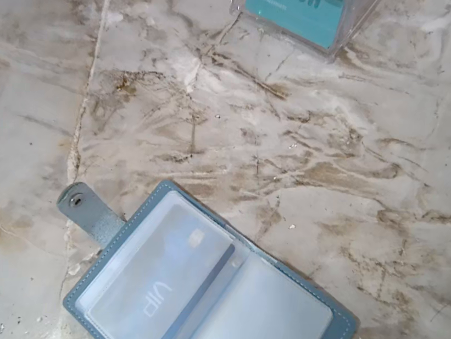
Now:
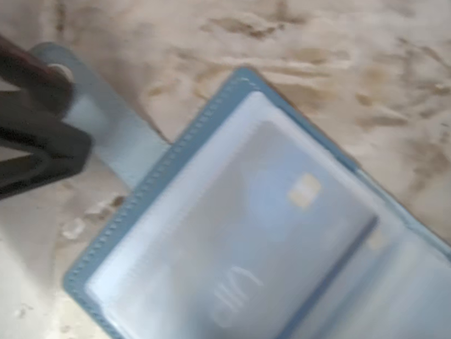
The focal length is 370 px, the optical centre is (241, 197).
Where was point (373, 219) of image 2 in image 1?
[232, 249]
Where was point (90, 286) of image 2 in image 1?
[78, 302]
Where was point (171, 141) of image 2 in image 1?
[126, 220]
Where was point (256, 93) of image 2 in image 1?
[172, 191]
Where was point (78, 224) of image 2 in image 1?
[77, 266]
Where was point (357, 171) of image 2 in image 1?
[225, 225]
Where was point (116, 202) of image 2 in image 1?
[98, 253]
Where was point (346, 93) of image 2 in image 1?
[225, 185]
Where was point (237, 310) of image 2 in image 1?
[160, 303]
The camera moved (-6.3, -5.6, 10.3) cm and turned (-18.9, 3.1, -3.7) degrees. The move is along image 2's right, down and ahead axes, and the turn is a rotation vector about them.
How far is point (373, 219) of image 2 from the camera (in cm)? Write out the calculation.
Same point in image 1: (232, 249)
Lens distortion: small
Without the rotation = (232, 249) rotated by (18.9, -3.1, 3.7) degrees = (212, 124)
Disparity in x = 212 - 373 = -161 px
Pixels from centre = 212 - 241 = -29 px
Depth = (focal length * move right - pixels from centre * move ahead) / disparity = (370 * (-6.3) - (-29) * 10.3) / (-161) = (-2331 - (-298.7)) / (-161) = -2032.3 / (-161) = 12.6 cm
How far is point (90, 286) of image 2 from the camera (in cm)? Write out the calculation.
Same point in image 1: (78, 302)
Lens distortion: small, but non-square pixels can throw off triangulation
Depth by eye ~ 13.4 cm
